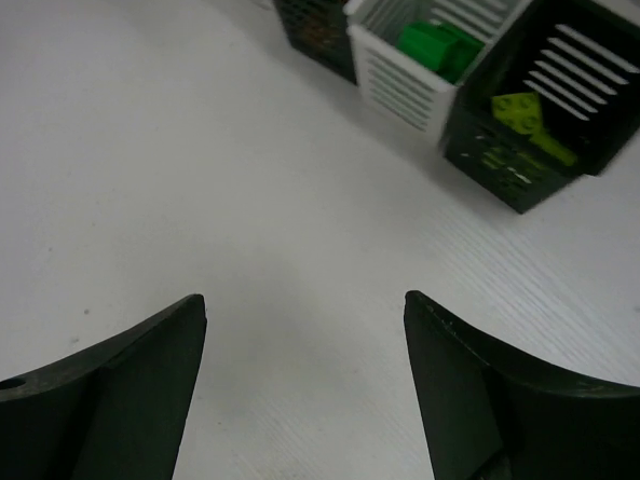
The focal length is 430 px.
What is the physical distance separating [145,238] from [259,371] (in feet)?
0.50

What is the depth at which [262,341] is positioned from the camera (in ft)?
1.12

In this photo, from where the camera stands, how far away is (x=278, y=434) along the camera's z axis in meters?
0.33

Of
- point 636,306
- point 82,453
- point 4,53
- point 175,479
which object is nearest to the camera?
point 82,453

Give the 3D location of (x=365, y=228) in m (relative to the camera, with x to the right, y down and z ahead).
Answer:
(0.036, -0.009, 0.337)

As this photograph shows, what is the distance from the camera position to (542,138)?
11.91 inches

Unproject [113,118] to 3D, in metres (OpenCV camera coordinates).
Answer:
(-0.190, -0.113, 0.392)

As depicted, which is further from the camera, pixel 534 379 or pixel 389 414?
pixel 389 414

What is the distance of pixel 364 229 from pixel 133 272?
203 millimetres

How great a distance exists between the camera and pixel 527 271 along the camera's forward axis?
1.022 feet

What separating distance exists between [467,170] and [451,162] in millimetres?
15

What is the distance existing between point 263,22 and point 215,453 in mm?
366

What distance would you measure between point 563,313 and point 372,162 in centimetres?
18.0

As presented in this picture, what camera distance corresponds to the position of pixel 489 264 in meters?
0.32

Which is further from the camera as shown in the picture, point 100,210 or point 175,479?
point 100,210

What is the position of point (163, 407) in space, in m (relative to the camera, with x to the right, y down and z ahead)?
(-0.040, 0.042, 0.106)

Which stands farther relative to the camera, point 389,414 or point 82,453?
point 389,414

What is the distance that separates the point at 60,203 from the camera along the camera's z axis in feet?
1.28

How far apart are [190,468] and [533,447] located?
1.132ft

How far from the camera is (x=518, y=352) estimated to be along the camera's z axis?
9.1 cm

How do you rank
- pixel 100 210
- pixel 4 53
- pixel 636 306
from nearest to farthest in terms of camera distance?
pixel 636 306
pixel 100 210
pixel 4 53

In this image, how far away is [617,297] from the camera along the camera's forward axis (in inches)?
11.75

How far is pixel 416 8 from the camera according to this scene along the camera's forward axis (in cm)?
31.6
